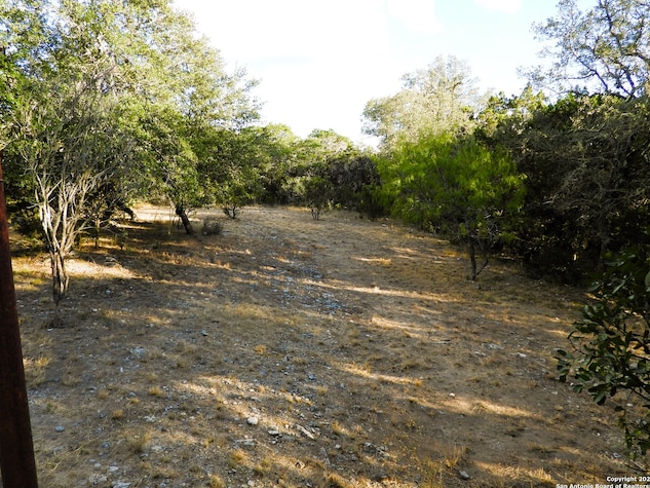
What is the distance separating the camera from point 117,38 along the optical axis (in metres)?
11.6

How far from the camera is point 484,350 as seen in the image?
982cm

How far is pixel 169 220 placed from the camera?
2101 centimetres

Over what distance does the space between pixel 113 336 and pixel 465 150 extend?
552 inches

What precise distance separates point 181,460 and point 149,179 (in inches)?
364

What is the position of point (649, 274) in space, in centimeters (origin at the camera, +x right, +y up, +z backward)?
(225, -21, -244)

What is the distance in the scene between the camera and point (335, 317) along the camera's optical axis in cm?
1164

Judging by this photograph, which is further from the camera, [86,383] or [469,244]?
[469,244]

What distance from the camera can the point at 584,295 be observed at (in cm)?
1467

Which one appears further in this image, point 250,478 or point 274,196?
point 274,196

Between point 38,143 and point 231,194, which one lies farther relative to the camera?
point 231,194

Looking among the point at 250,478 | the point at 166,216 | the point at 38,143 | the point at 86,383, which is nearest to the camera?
the point at 250,478

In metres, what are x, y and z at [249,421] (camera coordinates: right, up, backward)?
(-1.31, -3.08, -6.16)

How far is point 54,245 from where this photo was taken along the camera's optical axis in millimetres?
8672

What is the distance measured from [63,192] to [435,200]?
42.6 ft

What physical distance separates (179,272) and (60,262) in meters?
4.43

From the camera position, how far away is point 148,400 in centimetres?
633

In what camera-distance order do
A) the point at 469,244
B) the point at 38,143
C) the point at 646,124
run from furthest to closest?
the point at 469,244 → the point at 646,124 → the point at 38,143

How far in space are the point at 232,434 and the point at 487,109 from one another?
773 inches

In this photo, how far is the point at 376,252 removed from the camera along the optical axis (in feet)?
65.5

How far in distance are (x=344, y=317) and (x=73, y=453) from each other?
7.94m

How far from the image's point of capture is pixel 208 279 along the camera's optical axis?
13140 mm

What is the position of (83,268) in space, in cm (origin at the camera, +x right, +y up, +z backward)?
(-832, -85, -1227)
